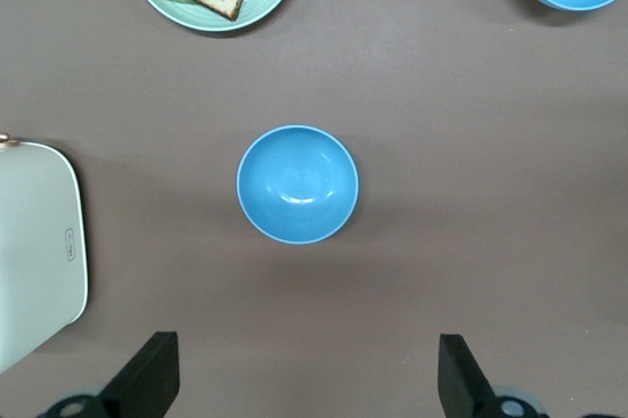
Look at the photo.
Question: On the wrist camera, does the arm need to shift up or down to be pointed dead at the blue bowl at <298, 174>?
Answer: Up

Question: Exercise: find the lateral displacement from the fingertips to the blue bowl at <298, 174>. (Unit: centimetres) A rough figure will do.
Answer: Left: 4 cm

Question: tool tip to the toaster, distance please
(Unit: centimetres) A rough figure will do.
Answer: Approximately 41 cm

